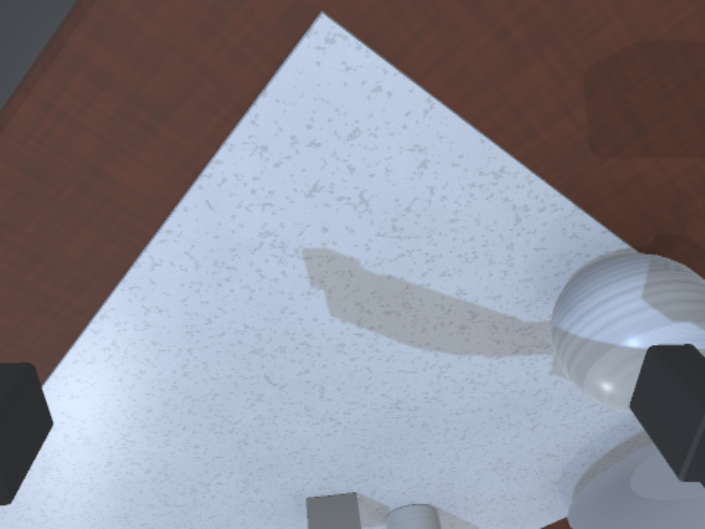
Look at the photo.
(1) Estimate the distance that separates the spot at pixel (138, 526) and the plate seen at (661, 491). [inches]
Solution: 13.6in
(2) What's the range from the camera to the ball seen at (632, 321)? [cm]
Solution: 18.5cm
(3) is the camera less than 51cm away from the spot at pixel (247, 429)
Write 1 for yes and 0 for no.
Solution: 1
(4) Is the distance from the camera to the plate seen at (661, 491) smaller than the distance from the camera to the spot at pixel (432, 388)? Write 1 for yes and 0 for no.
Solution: 0
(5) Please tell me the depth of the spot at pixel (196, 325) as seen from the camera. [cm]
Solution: 22.0cm
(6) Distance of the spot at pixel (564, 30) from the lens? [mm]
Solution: 156mm
